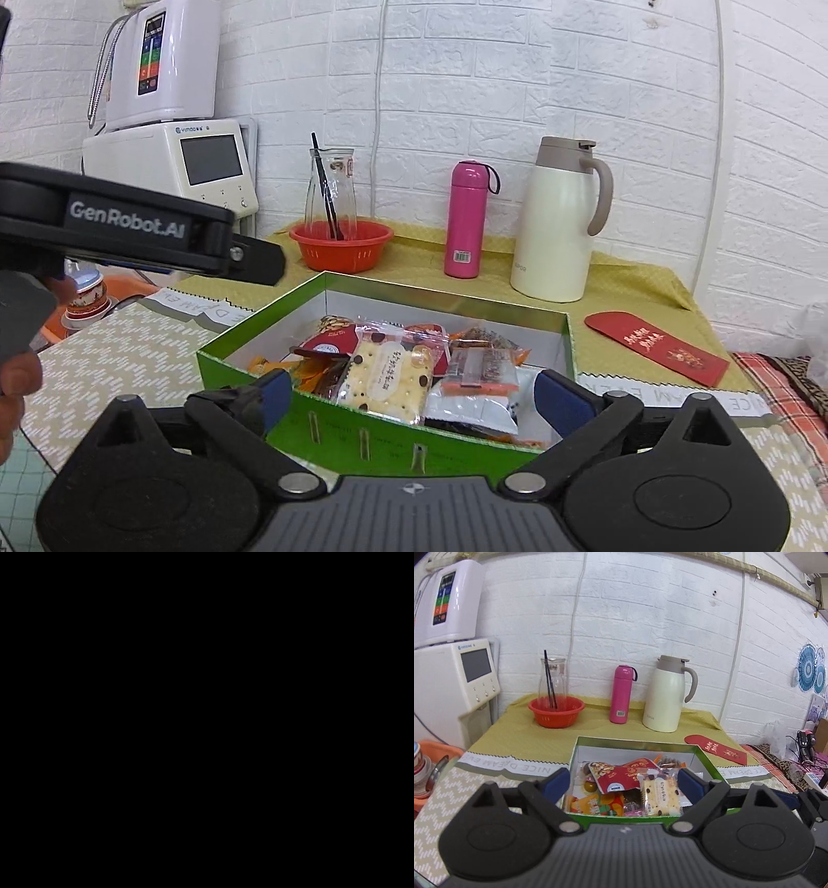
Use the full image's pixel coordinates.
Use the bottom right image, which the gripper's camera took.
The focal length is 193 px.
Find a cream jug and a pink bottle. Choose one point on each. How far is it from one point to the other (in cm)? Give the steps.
Cream jug: pixel (669, 694), depth ≈ 61.9 cm
Pink bottle: pixel (621, 694), depth ≈ 64.0 cm
Offset across the image ≈ 15.9 cm
Depth offset = 64.0 - 61.9 = 2.1 cm
Total distance = sqrt(offset across the image^2 + depth offset^2) = sqrt(15.9^2 + 2.1^2) = 16.0 cm
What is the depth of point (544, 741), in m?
0.483
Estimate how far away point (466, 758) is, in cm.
33.4
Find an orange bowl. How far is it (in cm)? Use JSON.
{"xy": [557, 714], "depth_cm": 52.1}
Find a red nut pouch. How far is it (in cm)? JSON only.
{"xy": [621, 775], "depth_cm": 31.9}
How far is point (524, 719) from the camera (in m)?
0.579
